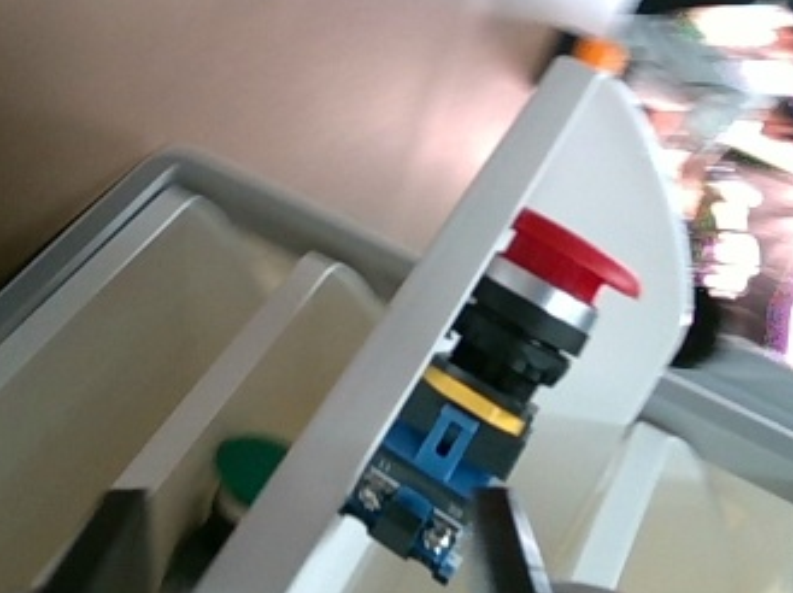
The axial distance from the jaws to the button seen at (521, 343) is 37 millimeters.
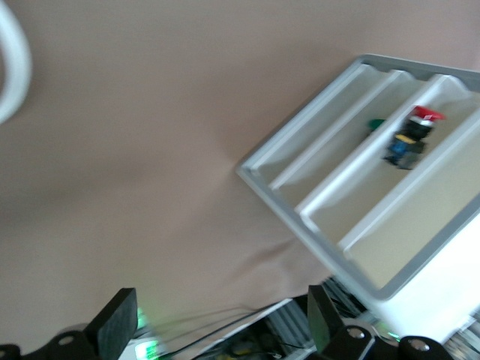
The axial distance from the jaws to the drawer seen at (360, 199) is 200 millimeters.
